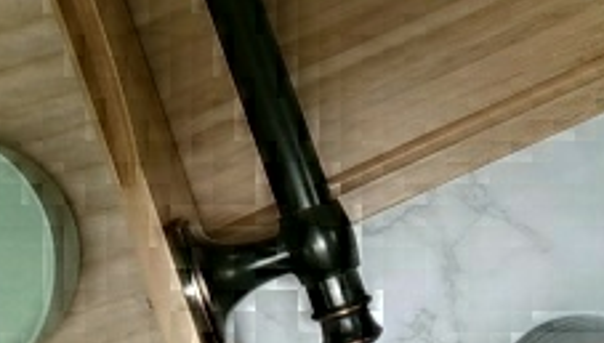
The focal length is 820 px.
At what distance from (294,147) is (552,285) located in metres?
0.163

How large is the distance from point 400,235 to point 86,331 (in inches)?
6.07

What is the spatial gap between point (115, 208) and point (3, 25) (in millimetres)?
101

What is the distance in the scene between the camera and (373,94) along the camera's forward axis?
15.37 inches

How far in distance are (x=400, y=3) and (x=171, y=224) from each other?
0.162m

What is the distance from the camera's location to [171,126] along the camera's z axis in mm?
388

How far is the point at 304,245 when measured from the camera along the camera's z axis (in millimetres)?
314

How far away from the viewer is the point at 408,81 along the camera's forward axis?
39.0 centimetres

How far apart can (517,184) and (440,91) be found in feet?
0.201

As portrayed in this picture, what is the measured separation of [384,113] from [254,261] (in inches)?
4.52

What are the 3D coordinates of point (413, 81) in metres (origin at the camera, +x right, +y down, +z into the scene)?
(0.053, -0.043, 0.390)

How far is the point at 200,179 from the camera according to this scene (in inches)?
15.26

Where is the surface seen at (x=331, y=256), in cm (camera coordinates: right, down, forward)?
(1.1, 3.2, 31.4)

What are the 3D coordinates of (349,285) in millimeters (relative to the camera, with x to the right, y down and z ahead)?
(18, 43, 316)

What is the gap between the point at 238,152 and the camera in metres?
0.388

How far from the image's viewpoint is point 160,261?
289 mm

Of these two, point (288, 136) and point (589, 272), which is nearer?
point (288, 136)

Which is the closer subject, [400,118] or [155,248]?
[155,248]

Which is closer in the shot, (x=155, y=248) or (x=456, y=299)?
(x=155, y=248)

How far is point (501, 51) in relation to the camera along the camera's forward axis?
1.280 ft

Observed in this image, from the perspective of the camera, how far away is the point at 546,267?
0.405 m
